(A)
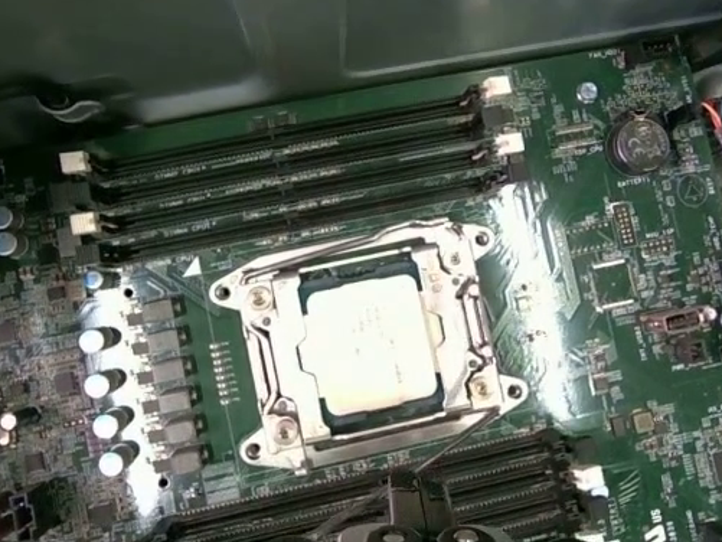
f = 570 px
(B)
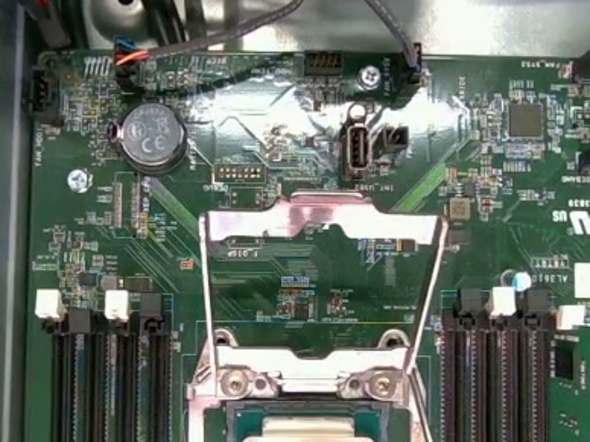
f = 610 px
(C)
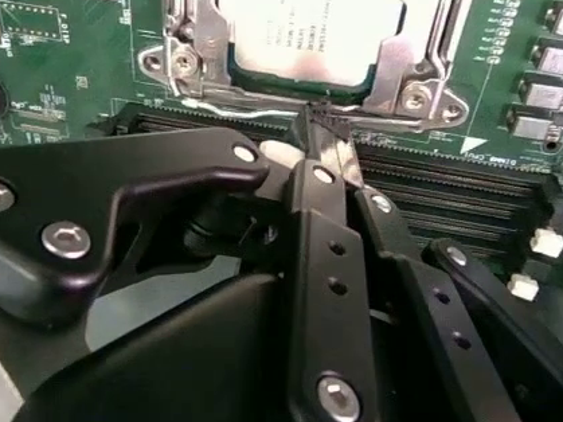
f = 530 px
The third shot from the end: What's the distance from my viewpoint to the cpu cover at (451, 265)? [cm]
20.1 centimetres, roughly.

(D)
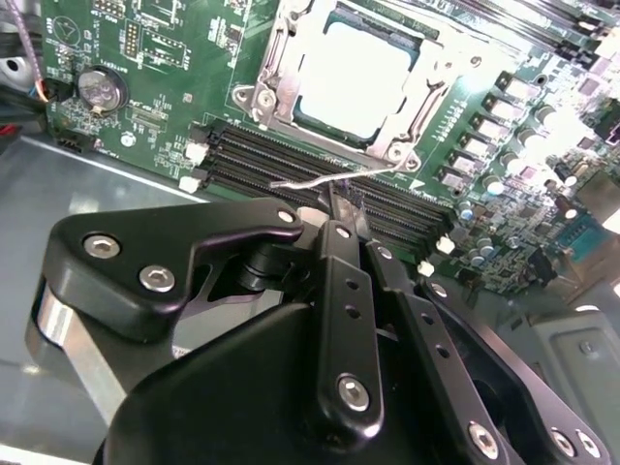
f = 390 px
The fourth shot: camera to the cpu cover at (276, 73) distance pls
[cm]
Close to 17.5 centimetres.

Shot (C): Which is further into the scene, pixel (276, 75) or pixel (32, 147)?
Pixel (276, 75) is further away.

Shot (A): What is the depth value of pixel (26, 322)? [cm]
Depth: 19.8 centimetres.

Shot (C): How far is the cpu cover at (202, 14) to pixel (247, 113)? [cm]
3.4 centimetres

